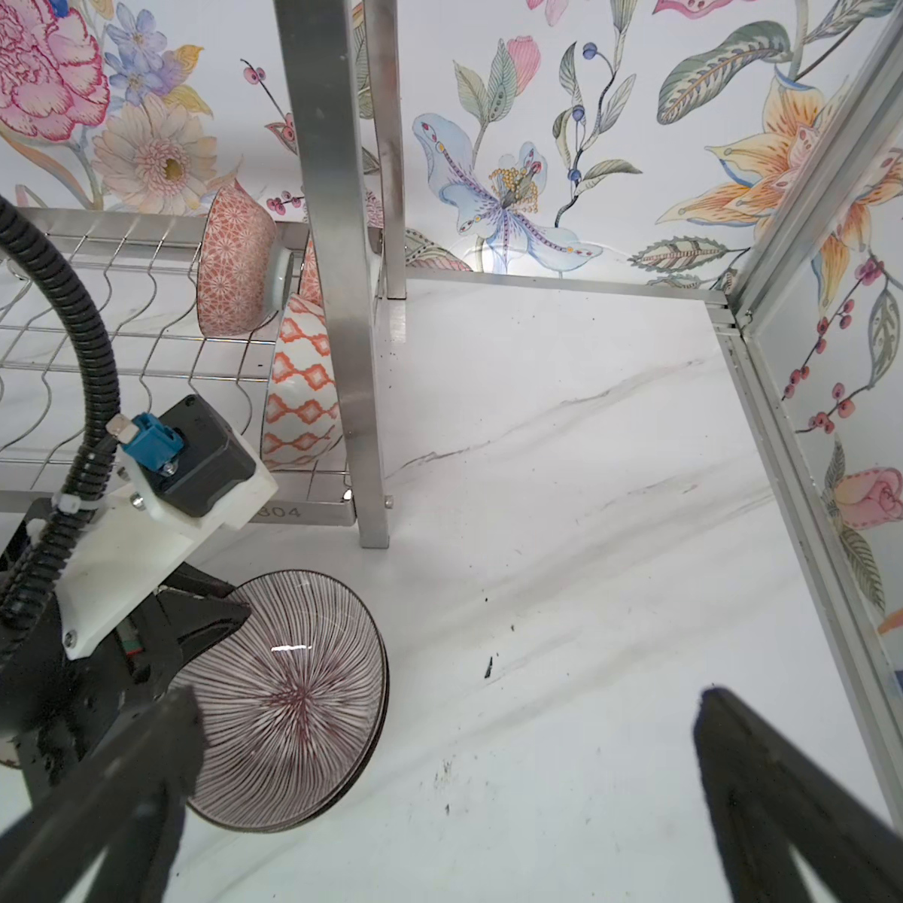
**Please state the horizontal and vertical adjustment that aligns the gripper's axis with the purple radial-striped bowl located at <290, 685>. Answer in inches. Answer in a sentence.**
The in-plane displacement from the gripper axis to the purple radial-striped bowl located at <290, 685> amounts to 3.5 inches to the left and 6.8 inches down.

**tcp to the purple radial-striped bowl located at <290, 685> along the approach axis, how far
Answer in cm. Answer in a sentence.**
Along the gripper's pointing direction, the purple radial-striped bowl located at <290, 685> lies ahead of the fingertips by 14.1 centimetres.

